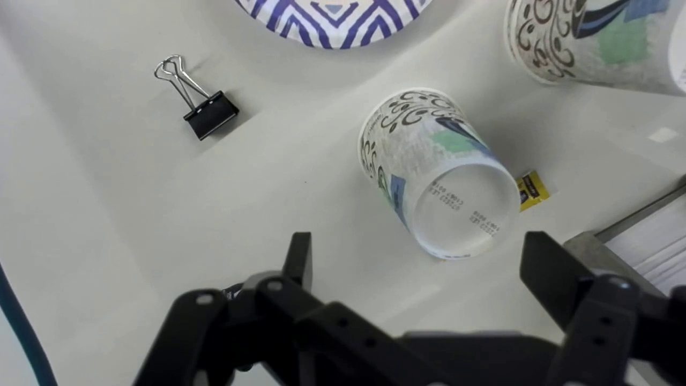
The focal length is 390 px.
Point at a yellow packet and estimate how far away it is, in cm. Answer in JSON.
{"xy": [534, 193], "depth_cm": 33.5}
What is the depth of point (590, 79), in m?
0.226
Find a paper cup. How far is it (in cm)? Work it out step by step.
Pixel: (441, 178)
Opposite edges: (393, 208), (482, 140)
Span in pixels = √((482 − 393)² + (208 − 140)²) = 112 px
Physical span ≈ 6.3 cm
Distance from the camera = focal length × physical span ÷ span in pixels = 390 × 6.3 ÷ 112 = 21.9 cm
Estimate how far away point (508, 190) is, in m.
0.210
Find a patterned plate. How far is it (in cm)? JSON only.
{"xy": [332, 24], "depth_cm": 23.9}
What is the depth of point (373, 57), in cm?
27.7
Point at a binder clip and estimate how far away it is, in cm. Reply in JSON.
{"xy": [215, 111], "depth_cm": 27.3}
